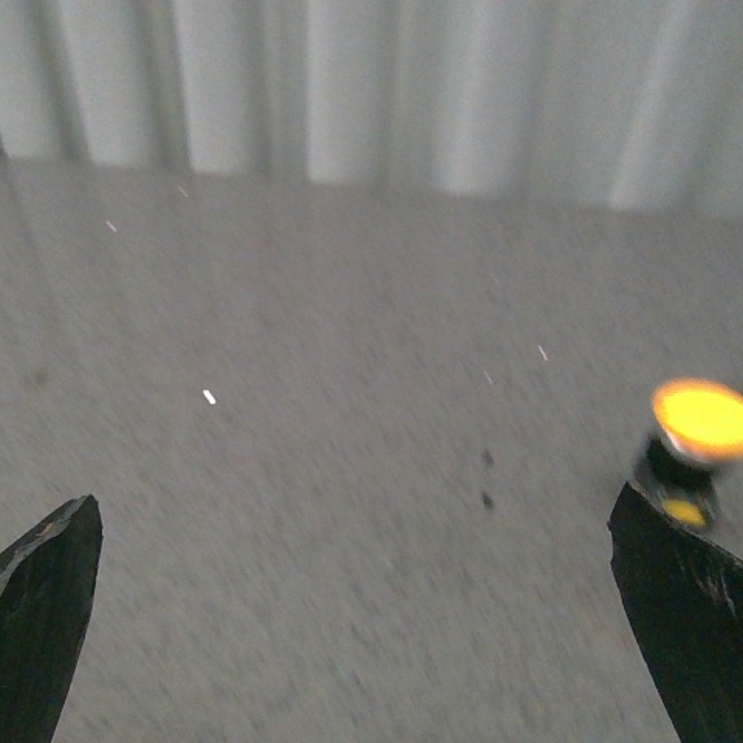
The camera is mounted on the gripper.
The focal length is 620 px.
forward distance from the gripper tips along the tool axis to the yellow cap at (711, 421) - 0.127 m
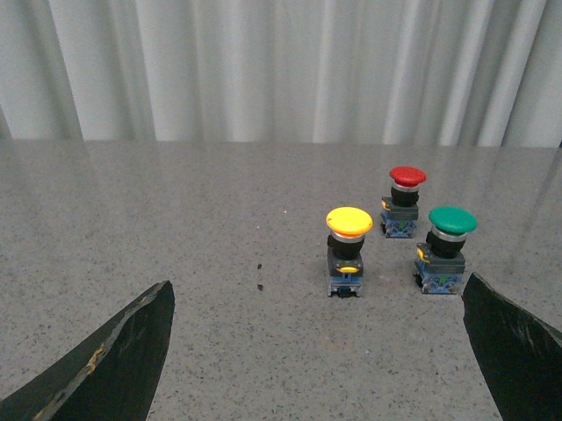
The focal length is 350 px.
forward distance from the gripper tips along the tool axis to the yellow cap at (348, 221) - 0.174 m
